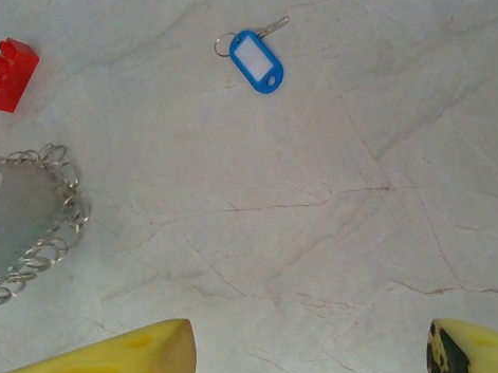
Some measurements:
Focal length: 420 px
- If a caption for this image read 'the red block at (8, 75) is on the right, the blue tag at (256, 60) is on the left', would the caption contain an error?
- Yes.
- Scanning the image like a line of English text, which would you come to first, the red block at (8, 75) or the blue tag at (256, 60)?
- The red block.
